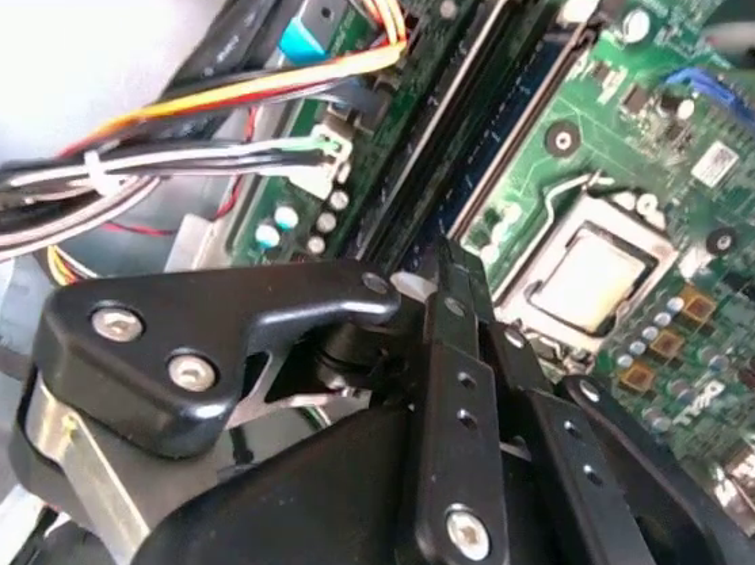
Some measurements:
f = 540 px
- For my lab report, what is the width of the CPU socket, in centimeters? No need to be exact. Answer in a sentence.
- The physical width of the CPU socket comes out to 6 centimeters.
